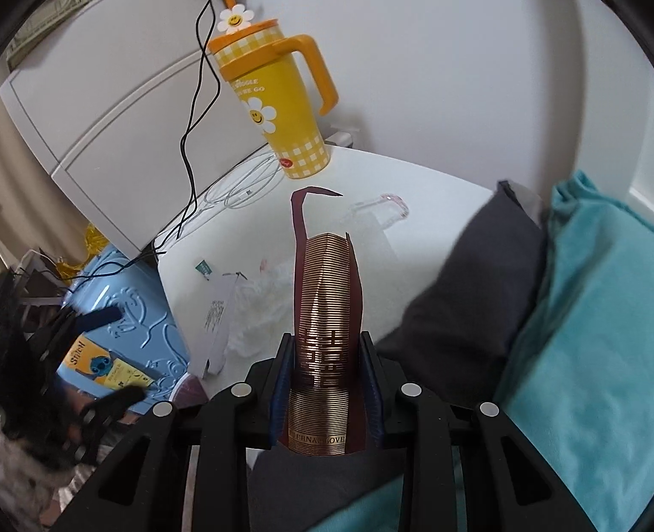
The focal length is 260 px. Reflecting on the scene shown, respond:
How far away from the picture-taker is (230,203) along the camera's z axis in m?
0.447

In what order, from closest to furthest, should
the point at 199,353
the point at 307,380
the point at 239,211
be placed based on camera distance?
the point at 307,380 → the point at 199,353 → the point at 239,211

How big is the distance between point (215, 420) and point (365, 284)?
8.01 inches

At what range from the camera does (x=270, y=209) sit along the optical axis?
1.266 feet

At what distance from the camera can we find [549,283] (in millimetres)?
151

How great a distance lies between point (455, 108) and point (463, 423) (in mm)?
383

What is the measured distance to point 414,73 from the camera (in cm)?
29.2

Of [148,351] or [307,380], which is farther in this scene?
[148,351]

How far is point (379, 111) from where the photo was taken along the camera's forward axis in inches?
16.03

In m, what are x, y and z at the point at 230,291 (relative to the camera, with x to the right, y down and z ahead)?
(-0.106, 0.028, 0.276)

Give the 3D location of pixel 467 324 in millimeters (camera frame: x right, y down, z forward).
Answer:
(96, 39, 157)

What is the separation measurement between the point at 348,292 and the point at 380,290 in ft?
0.419

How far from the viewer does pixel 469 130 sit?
30.0cm

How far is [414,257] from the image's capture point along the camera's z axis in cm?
24.8

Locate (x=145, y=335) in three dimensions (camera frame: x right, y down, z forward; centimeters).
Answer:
(-40.3, 14.9, 46.7)

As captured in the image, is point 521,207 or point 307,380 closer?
point 307,380

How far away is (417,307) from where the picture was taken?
182 millimetres

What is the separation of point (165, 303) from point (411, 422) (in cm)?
58.6

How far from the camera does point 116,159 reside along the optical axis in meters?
0.355

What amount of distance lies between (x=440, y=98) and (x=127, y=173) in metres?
0.566

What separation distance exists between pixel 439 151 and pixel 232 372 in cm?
42.9

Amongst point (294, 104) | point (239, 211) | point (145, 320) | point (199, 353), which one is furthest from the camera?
point (145, 320)

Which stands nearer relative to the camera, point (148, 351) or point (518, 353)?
point (518, 353)
